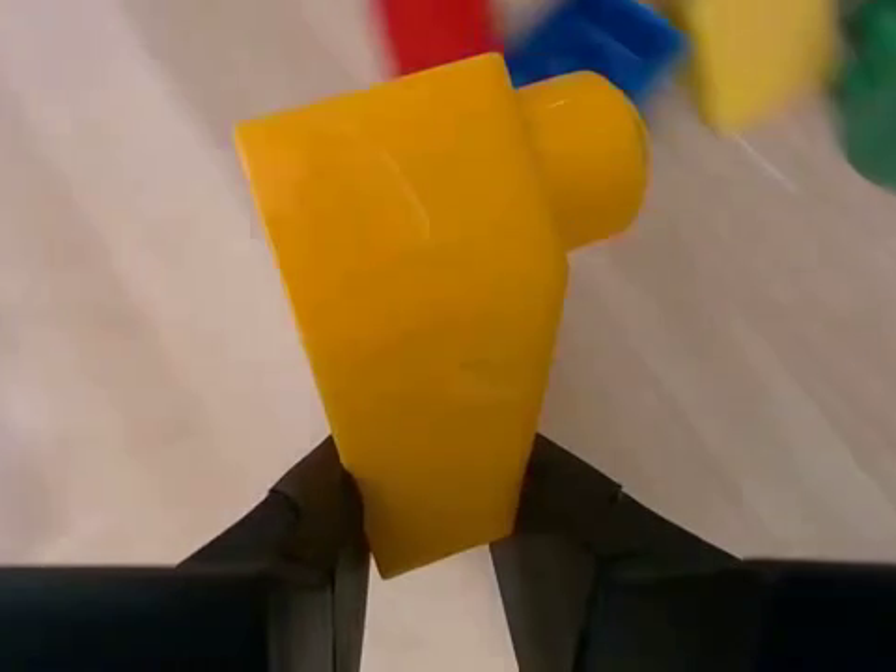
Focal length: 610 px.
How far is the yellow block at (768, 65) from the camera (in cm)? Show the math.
Real span ≈ 3.3 cm
Endpoints: (691, 65), (833, 65)
Apparent span = 833 − 691 = 142 px
Distance from the camera = focal length × real span ÷ apparent span = 610 × 3.3 ÷ 142 = 14.2 cm
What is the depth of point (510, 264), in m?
0.072
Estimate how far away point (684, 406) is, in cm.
15.4
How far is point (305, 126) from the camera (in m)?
0.069
